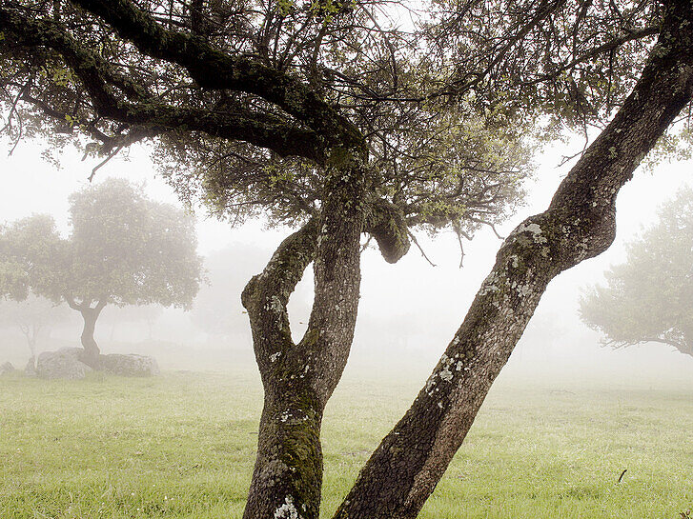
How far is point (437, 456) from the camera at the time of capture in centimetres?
296

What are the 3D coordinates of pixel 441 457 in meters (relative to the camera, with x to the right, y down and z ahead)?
(0.79, 1.61, 2.97)

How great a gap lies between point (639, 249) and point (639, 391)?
11.4m

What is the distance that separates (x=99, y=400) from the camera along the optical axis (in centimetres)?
1957

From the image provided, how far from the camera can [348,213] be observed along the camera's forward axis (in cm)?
487

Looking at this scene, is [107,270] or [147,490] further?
[107,270]

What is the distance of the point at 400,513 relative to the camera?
293 cm

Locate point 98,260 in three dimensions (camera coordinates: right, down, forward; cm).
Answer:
(-1713, 34, 3170)

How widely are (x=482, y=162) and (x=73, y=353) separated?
29.8 meters

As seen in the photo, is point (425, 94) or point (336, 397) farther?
point (336, 397)

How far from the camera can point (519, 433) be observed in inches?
504

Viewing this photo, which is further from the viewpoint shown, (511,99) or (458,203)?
(458,203)

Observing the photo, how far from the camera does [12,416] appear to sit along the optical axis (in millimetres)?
14617

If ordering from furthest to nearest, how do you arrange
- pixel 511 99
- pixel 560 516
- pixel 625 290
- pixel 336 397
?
pixel 625 290, pixel 336 397, pixel 511 99, pixel 560 516

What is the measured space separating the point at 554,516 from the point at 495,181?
889cm

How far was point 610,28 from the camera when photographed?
5.67 meters

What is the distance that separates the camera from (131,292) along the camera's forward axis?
32.0 metres

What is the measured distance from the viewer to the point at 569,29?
599 cm

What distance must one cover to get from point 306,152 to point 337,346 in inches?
99.0

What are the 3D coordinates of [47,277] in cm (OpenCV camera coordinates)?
(-2014, 154, 3124)

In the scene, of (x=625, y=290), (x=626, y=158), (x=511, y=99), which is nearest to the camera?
(x=626, y=158)

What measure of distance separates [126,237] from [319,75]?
1152 inches

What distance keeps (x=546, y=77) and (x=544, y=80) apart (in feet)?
0.93
